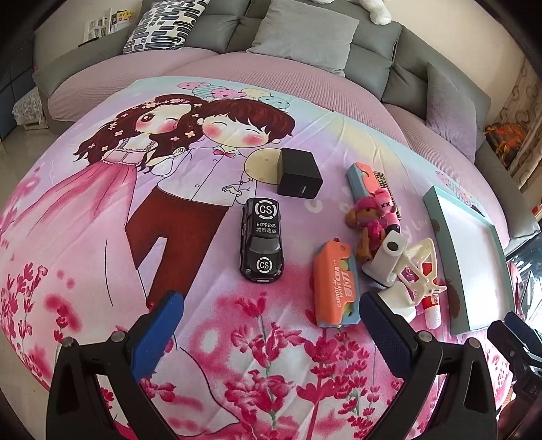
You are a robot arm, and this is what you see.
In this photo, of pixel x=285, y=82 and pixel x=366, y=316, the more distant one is pixel x=285, y=82.
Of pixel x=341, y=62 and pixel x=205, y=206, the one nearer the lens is pixel x=205, y=206.
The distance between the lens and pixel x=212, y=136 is 23.9 centimetres.
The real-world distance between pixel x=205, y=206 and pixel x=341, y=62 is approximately 86.1 centimetres.
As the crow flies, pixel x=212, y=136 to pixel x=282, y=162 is 10.5 centimetres.
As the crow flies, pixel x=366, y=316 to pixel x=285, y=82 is 54.4 centimetres.
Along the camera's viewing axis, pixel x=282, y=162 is 20.5 centimetres out.
